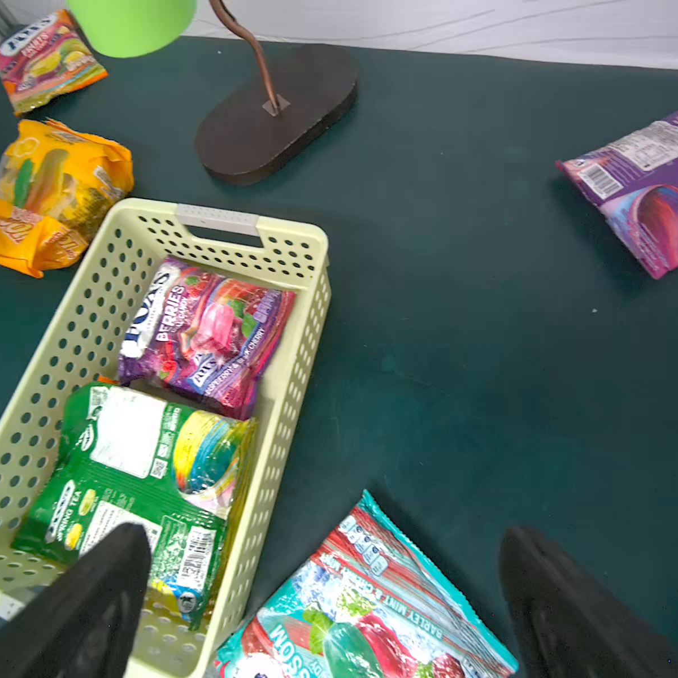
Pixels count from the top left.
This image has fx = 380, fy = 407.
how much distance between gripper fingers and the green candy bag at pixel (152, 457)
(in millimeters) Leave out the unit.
246
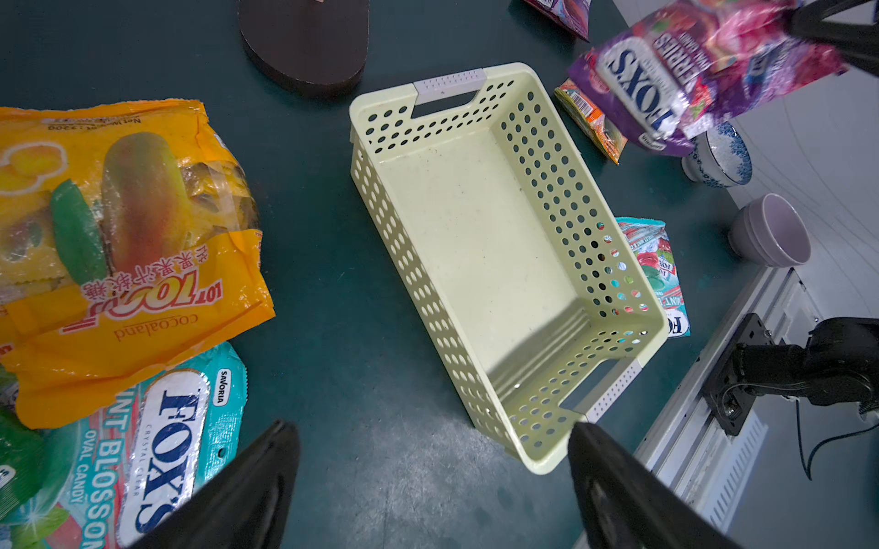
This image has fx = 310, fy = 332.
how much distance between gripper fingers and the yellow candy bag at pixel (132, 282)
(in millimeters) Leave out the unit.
214
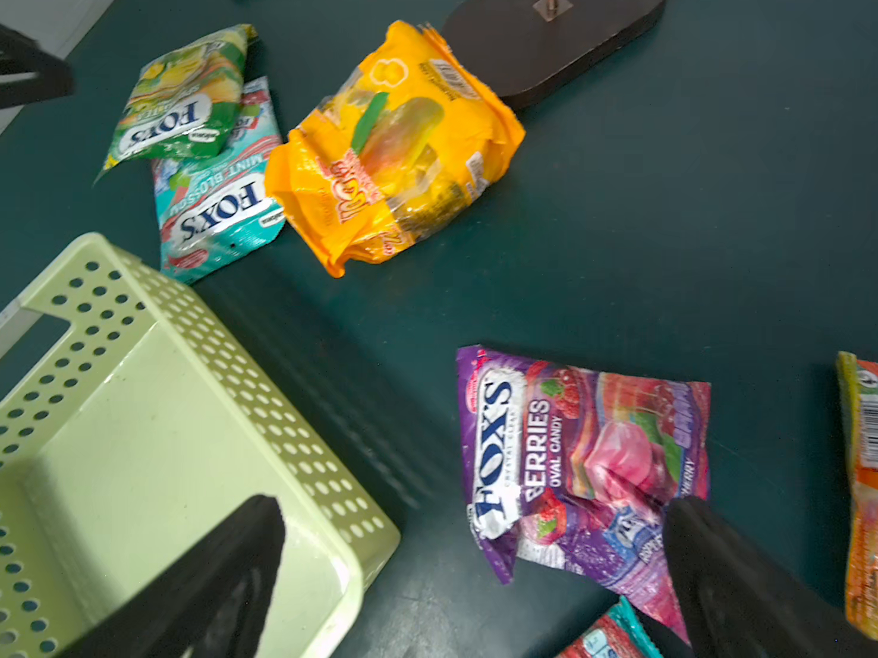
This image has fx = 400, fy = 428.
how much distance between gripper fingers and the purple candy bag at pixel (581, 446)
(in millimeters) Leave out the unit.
142
